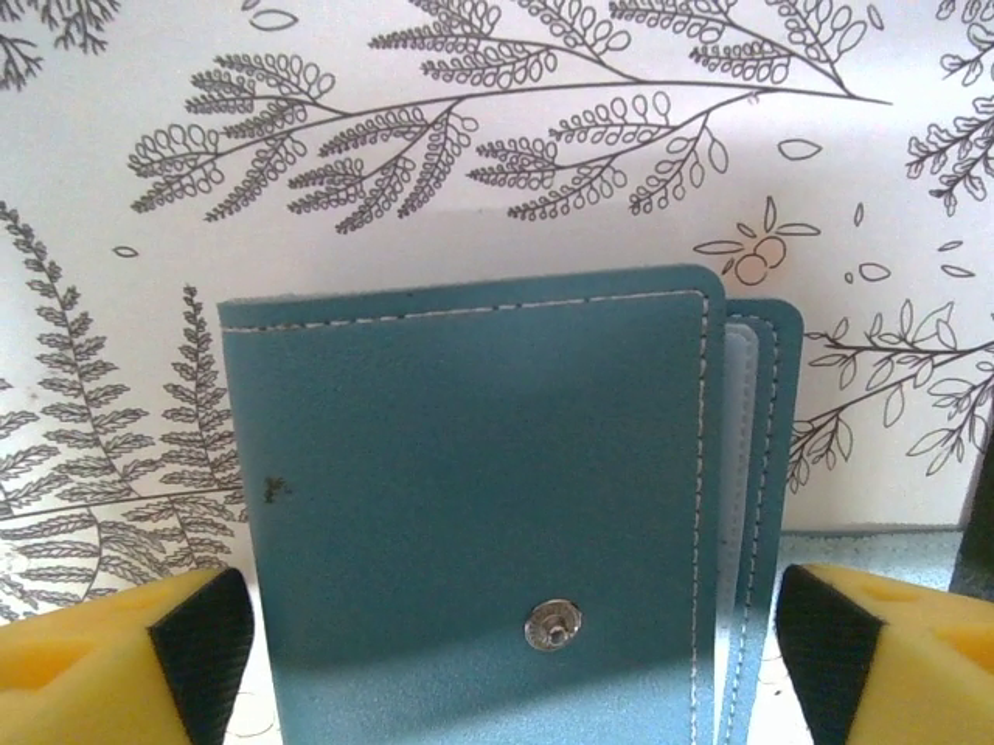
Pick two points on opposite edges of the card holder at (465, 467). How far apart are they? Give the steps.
Real size ≈ 8.1 cm
Opposite edges: (252, 539), (782, 497)
Apparent size = √((782 − 252)² + (539 − 497)²) = 532 px
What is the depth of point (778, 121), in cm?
8.9
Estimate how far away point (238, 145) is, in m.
0.09
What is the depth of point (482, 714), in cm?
9.2
